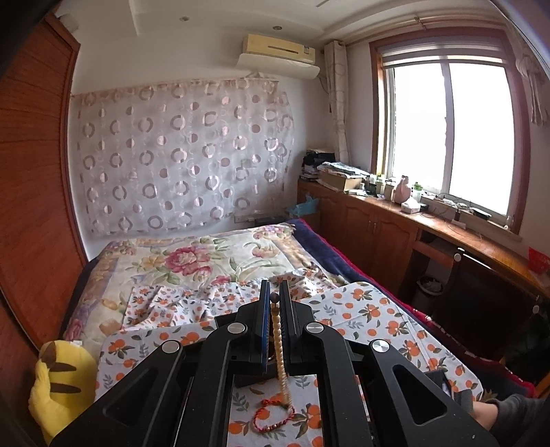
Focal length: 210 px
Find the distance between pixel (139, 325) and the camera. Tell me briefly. Maybe 0.49 metres.
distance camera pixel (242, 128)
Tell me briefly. Roughly 1.89 metres from the viewpoint.
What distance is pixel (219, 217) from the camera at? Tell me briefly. Approximately 2.16 metres.
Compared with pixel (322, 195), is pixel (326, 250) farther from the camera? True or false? false
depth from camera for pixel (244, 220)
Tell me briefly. Maybe 2.28 metres.
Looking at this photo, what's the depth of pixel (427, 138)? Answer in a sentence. The depth is 1.35 metres.
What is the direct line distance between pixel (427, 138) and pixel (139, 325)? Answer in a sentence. It comes to 2.24 metres.
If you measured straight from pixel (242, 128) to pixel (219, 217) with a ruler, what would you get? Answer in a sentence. That's roughly 0.95 metres.
